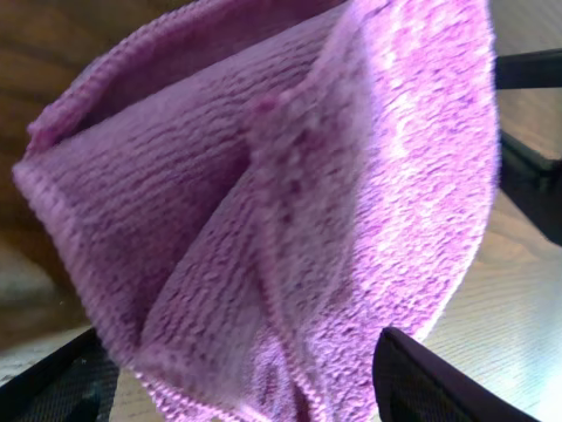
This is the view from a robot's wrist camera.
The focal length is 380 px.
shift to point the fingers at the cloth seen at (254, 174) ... Right: 0.3 centimetres, up: 4.5 centimetres.
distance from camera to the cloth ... 7.7 centimetres.
